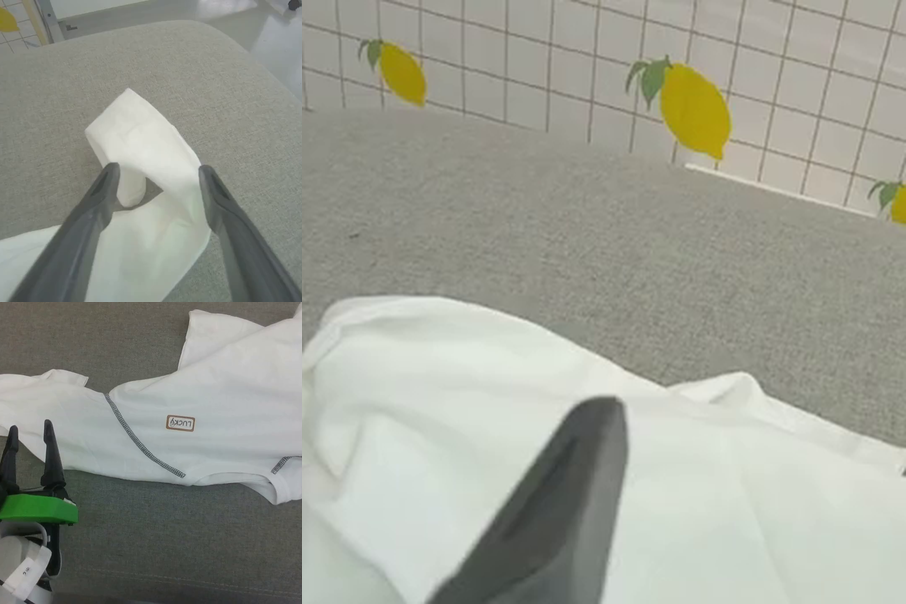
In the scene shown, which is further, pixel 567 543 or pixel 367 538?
pixel 367 538

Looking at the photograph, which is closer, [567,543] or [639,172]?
[567,543]

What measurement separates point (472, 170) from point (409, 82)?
0.672 meters

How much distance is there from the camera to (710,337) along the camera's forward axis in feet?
0.981

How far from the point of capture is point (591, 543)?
96 mm

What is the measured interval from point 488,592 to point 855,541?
153 millimetres

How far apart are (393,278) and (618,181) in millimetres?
130

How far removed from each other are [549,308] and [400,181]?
121mm

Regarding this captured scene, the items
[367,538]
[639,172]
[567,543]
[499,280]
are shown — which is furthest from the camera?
[639,172]

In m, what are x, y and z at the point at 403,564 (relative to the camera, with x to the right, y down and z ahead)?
(-0.043, 0.057, 0.194)

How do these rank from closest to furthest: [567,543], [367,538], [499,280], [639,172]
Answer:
[567,543]
[367,538]
[499,280]
[639,172]

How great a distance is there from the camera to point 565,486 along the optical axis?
0.326 ft

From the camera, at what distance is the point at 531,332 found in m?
0.244

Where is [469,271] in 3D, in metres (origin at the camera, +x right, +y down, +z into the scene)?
(-0.048, -0.011, 0.331)

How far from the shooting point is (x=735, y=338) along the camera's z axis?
0.300 m

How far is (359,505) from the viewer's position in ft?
0.665

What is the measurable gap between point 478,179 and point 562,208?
45mm

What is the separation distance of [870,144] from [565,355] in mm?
718

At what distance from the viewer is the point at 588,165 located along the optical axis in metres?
0.427

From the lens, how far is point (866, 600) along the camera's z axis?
0.201 meters

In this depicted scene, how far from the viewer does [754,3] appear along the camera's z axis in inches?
33.65

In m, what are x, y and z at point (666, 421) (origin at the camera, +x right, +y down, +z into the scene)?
(0.017, 0.031, 0.230)

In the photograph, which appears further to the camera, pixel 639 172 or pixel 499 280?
pixel 639 172
